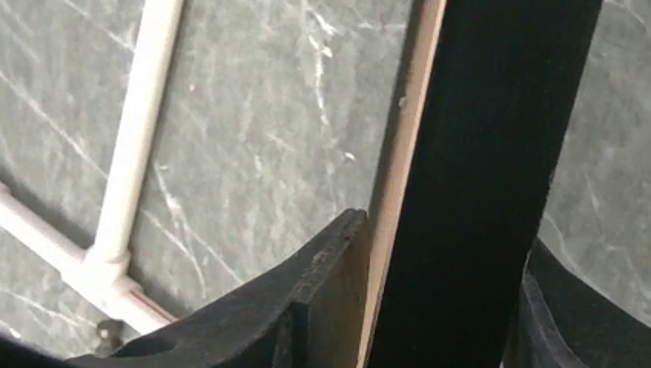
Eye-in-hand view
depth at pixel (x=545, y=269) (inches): 4.0
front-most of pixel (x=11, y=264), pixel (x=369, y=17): pixel (x=369, y=17)
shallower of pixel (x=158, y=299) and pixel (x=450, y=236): pixel (x=450, y=236)
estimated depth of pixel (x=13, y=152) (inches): 27.7
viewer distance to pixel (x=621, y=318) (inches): 3.1
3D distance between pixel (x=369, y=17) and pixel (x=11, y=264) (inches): 19.4
